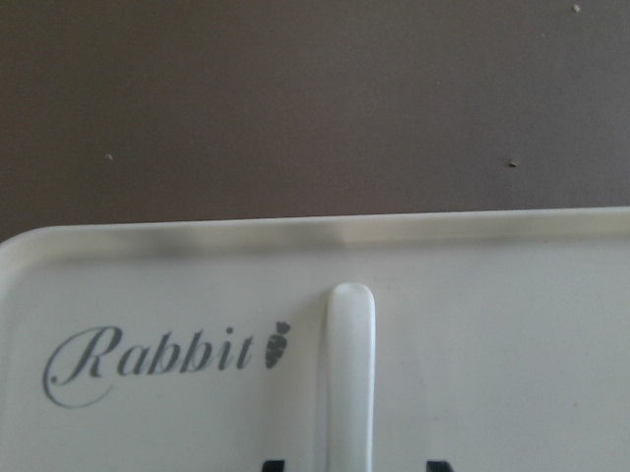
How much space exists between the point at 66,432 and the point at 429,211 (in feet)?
0.521

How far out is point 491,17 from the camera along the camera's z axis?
223mm

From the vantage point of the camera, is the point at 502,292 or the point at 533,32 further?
the point at 533,32

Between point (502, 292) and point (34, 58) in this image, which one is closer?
point (502, 292)

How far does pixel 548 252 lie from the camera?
186 mm

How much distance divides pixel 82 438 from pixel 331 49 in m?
0.187

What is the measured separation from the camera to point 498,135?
0.669 feet

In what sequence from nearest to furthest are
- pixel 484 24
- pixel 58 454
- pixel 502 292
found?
1. pixel 58 454
2. pixel 502 292
3. pixel 484 24

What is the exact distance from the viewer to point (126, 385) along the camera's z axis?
0.532 ft

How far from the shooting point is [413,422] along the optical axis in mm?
165

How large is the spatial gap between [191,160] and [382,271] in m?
0.092

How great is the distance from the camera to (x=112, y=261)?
0.174m

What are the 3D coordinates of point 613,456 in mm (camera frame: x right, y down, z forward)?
(109, 81, 165)

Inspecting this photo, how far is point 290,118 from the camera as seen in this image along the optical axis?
20.0 centimetres

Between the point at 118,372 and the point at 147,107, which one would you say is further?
the point at 147,107

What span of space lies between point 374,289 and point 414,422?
50mm

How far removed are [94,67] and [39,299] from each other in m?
0.104

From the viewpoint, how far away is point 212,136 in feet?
0.640

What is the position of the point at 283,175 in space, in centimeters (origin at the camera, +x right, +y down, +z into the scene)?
(-1.4, -2.5, 19.2)

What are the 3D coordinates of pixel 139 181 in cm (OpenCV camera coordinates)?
(-7.3, -2.2, 18.7)

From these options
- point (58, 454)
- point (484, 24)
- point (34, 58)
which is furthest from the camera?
point (484, 24)

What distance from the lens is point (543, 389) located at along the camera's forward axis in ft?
0.559

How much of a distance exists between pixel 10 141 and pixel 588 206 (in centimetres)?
24.6
